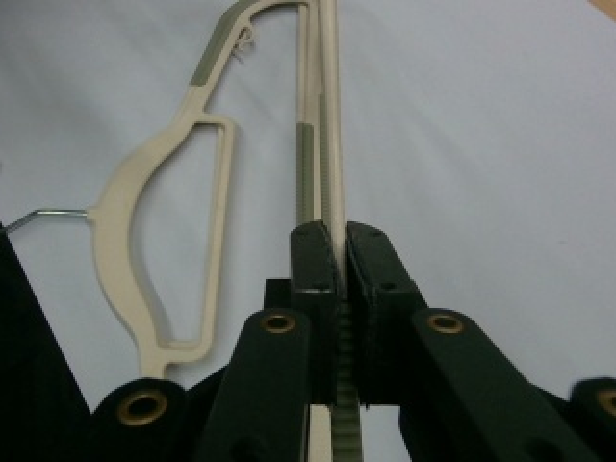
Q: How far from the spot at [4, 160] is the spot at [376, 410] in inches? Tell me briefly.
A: Estimated: 10.0 in.
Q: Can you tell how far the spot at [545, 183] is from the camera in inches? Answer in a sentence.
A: It's roughly 11.3 in from the lens.
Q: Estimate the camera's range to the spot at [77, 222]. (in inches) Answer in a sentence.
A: Its depth is about 9.1 in.
